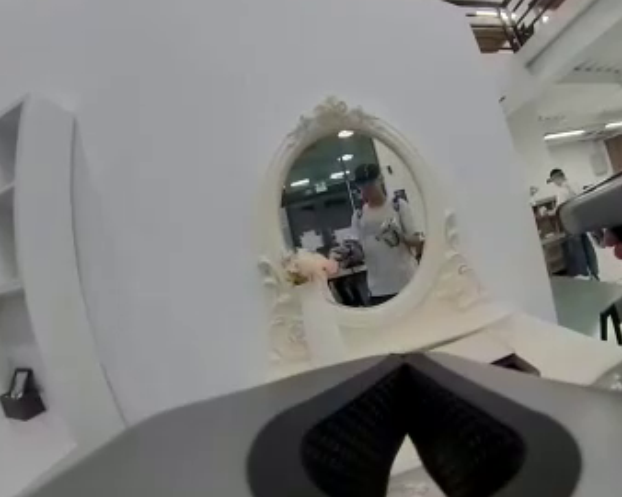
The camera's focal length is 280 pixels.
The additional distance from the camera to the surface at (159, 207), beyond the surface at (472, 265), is 13.5 cm.
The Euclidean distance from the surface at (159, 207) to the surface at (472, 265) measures 104.4 cm.
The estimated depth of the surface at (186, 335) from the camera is 92.4 cm.
